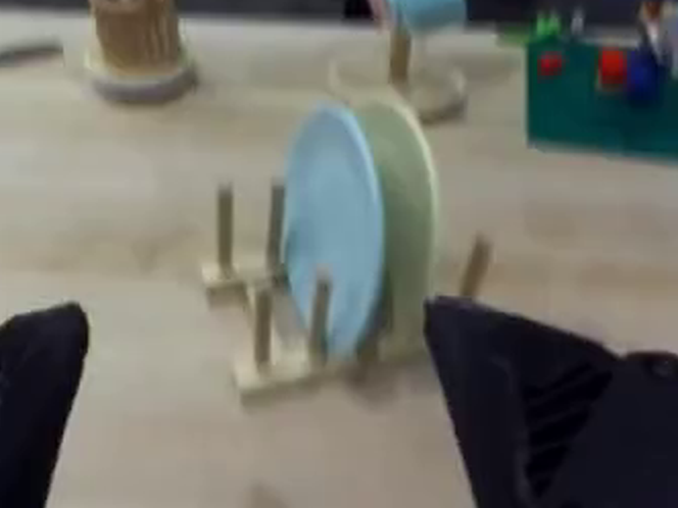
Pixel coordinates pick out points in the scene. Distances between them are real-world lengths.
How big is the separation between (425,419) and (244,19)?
2389 millimetres

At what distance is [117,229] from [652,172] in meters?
0.34

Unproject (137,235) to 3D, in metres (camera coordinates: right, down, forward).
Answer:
(-0.116, -0.011, 0.421)

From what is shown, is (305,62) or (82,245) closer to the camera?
(82,245)

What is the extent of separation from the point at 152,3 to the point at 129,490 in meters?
0.33

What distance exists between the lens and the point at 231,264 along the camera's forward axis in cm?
38.9

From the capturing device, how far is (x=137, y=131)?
0.50m

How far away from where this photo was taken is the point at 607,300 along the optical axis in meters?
0.41

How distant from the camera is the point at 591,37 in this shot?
0.64 meters

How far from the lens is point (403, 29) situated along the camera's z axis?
0.51 m

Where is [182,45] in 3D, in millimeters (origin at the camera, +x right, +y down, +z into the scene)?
(-115, -153, 539)

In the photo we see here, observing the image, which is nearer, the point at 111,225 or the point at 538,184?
the point at 111,225

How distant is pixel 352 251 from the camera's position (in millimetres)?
313

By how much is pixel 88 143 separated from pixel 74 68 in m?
0.10

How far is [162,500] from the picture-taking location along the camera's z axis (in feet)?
1.00

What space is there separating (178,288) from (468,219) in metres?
0.18

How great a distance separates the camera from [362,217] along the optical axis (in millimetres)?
302

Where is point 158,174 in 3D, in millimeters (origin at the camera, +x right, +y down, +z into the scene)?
(-115, -51, 466)

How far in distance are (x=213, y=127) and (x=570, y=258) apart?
0.24 metres

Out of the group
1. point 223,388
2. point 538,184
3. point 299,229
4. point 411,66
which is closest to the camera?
point 223,388

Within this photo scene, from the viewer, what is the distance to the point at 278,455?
12.83 inches

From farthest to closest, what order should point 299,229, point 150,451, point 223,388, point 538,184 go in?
1. point 538,184
2. point 299,229
3. point 223,388
4. point 150,451

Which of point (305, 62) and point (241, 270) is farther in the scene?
point (305, 62)
